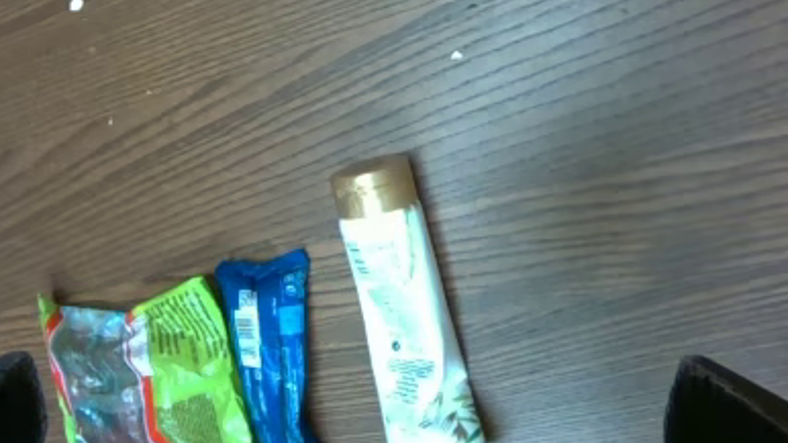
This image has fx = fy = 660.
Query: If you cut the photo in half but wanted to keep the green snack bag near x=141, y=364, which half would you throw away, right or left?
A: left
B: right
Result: B
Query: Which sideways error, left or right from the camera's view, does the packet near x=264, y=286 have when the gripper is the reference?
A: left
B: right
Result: A
